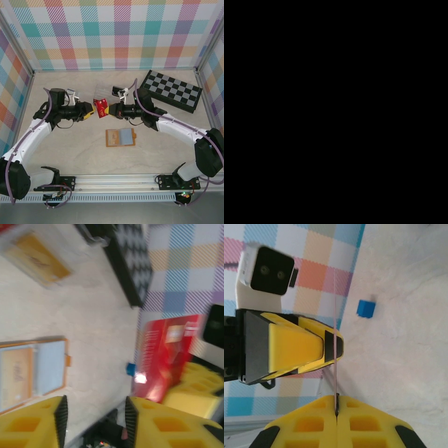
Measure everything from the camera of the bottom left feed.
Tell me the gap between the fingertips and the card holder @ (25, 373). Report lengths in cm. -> 23.0
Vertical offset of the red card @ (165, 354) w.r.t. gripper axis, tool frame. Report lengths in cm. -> 1.1 up
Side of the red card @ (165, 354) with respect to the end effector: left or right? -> right
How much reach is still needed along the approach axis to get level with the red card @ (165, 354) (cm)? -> 3.2
